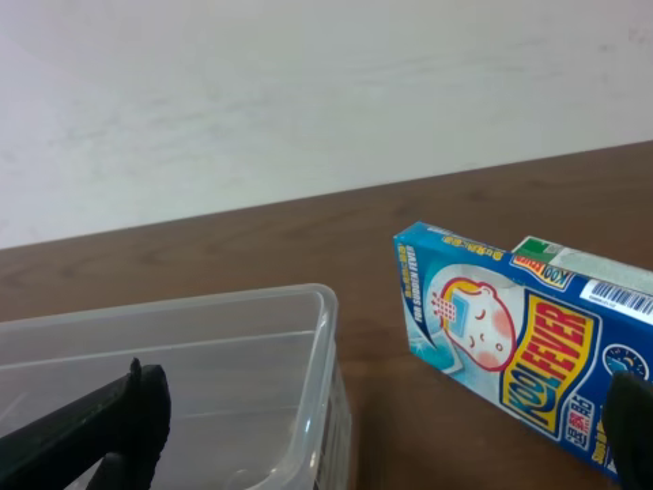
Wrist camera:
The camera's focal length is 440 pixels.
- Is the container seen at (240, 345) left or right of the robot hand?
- I'm going with left.
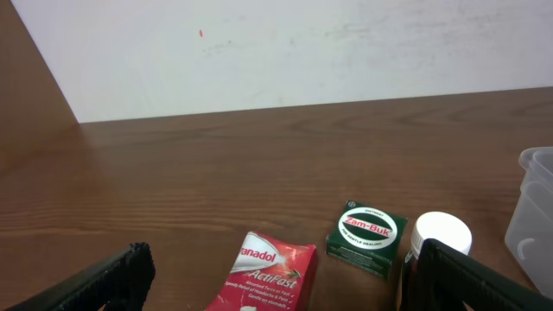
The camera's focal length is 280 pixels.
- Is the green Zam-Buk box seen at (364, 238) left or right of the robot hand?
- I'm going with right.
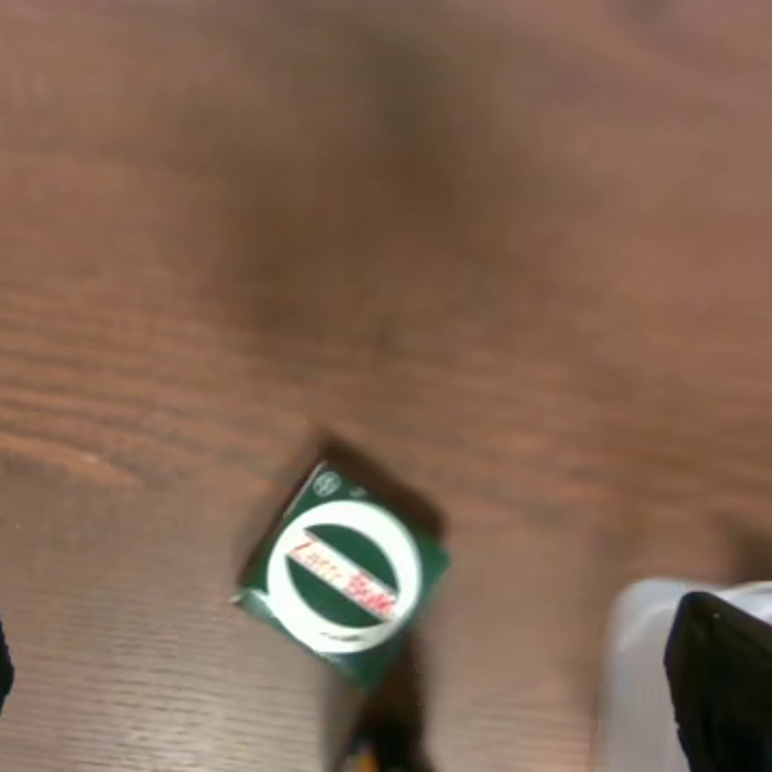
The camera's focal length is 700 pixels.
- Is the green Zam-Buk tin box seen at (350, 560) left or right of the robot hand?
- I'm going with right.
